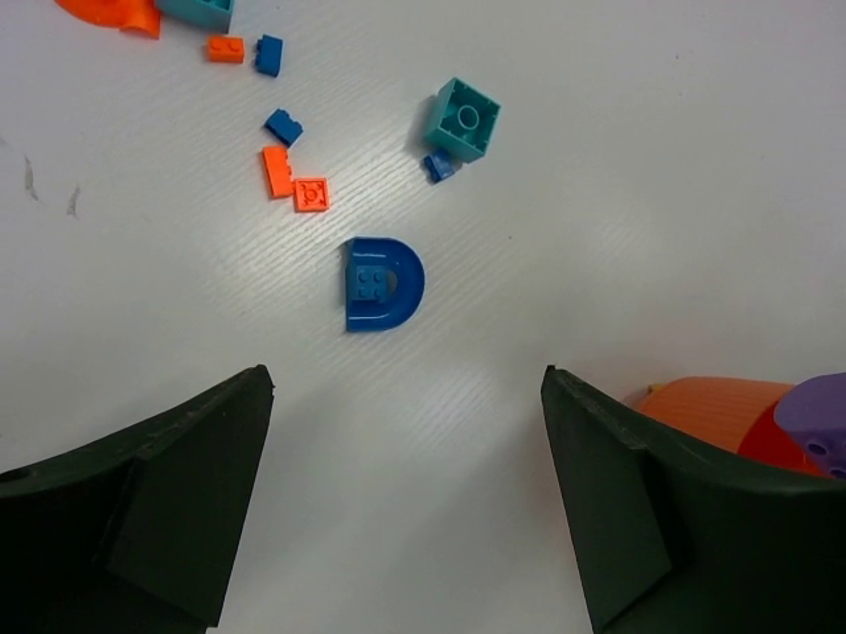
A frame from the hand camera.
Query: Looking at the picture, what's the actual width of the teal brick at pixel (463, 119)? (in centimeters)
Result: 3.5cm.
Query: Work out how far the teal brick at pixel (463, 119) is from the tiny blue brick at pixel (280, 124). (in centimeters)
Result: 9.9cm.
